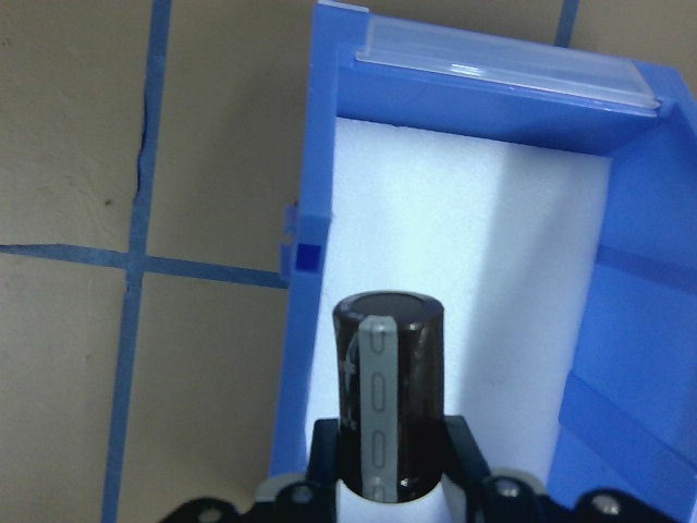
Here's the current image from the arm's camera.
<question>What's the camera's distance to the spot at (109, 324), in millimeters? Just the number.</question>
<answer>305</answer>
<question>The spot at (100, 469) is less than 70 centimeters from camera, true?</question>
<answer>Yes.</answer>
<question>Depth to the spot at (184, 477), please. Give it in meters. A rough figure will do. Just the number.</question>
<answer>0.33</answer>
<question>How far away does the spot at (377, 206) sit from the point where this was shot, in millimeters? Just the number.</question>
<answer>288</answer>
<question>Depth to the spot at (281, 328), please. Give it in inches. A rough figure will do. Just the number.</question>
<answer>13</answer>
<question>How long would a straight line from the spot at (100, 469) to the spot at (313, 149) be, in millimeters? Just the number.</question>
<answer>266</answer>
